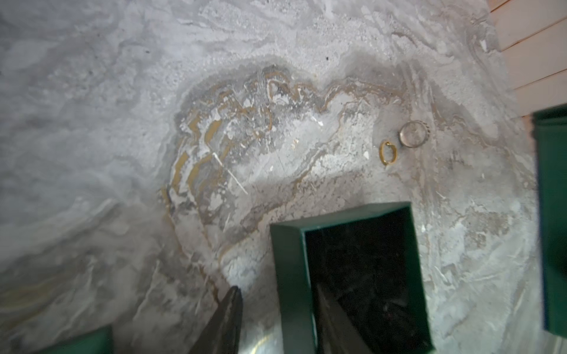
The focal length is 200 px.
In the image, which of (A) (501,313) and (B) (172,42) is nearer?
(B) (172,42)

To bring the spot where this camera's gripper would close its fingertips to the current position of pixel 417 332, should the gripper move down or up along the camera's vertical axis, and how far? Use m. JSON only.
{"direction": "down", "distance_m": 0.029}

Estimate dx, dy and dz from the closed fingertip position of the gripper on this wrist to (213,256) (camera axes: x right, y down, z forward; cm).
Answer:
(-3.2, -1.6, 0.2)

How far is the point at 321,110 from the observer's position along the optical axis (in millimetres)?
138

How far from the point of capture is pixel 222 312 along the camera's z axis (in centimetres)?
7.6

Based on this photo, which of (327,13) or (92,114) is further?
(327,13)

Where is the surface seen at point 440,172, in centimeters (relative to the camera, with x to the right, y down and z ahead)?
(16.1, -0.8, 19.7)

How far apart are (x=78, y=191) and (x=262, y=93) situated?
0.317ft

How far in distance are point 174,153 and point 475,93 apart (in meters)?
0.35

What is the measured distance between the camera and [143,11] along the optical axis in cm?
9.6

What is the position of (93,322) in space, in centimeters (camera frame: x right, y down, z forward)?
(-7.1, 5.1, 7.6)

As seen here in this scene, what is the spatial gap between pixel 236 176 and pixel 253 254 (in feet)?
0.13

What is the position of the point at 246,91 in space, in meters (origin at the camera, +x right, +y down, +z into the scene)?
(-0.019, -0.048, 0.115)

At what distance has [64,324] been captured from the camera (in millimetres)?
73

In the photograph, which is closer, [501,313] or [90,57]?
[90,57]

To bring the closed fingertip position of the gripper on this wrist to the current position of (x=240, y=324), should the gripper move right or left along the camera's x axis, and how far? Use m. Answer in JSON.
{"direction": "left", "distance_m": 0.018}

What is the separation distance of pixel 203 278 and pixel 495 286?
31.1cm

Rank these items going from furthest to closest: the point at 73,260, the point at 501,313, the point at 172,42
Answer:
the point at 501,313, the point at 172,42, the point at 73,260

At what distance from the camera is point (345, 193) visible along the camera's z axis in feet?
0.46

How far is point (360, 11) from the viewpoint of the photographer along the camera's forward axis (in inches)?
6.64

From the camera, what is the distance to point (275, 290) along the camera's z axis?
0.11 m

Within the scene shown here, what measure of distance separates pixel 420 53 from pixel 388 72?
64 millimetres

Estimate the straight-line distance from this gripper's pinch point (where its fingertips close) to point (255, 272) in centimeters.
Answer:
1.7

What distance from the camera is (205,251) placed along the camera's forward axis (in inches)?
3.80

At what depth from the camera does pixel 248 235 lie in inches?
4.19

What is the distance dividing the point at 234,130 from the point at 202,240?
0.183 feet

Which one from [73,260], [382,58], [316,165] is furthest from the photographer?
[382,58]
